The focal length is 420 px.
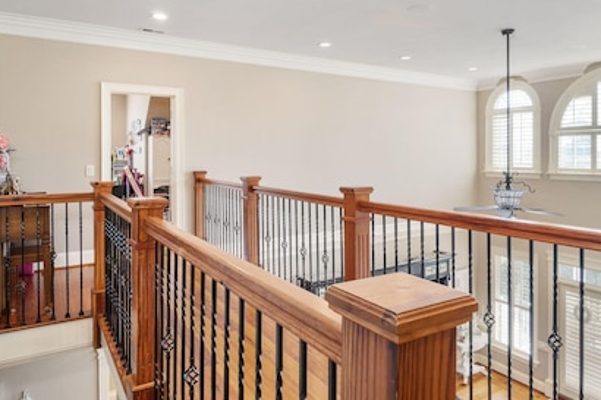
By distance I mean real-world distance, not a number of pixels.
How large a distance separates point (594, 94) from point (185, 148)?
6178 mm

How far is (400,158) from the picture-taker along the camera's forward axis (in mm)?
7065

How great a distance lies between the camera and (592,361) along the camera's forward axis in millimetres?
6477

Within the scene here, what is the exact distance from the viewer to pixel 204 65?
509 centimetres

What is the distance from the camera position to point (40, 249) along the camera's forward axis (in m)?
3.53

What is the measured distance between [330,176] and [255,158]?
129 cm

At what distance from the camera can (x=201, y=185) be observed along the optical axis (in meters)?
5.07

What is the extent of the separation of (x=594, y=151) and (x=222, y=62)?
579 centimetres

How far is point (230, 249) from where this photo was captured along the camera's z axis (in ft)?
15.6

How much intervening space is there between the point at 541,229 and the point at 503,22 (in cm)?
348

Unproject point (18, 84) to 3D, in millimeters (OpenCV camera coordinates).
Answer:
(-2803, -1168, 4131)

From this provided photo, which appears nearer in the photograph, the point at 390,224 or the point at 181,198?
the point at 181,198

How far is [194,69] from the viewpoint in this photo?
5025mm

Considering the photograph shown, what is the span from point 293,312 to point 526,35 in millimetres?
5294

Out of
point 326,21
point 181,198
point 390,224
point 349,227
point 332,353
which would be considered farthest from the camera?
point 390,224

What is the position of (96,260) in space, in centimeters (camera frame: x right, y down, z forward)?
(-169, 48, 357)

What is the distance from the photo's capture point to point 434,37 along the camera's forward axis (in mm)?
4877

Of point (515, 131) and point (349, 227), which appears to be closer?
point (349, 227)

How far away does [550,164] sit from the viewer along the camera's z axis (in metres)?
6.89

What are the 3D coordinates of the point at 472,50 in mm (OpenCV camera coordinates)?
(2368, -2062, 5484)

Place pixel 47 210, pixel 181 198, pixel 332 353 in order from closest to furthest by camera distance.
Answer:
pixel 332 353
pixel 47 210
pixel 181 198

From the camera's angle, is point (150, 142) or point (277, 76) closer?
point (277, 76)

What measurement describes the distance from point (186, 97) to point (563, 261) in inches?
246
